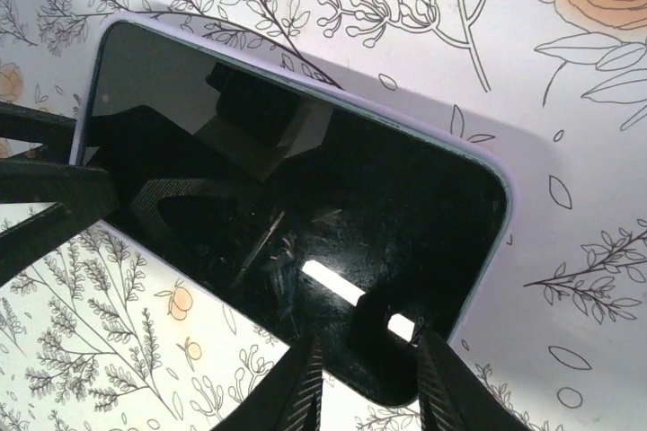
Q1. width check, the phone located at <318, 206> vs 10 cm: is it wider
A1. nope

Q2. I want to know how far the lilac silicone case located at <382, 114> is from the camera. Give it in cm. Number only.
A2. 11.2

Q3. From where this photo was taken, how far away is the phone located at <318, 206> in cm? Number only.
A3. 11.6

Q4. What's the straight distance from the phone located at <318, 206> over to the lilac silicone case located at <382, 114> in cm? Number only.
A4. 3.3

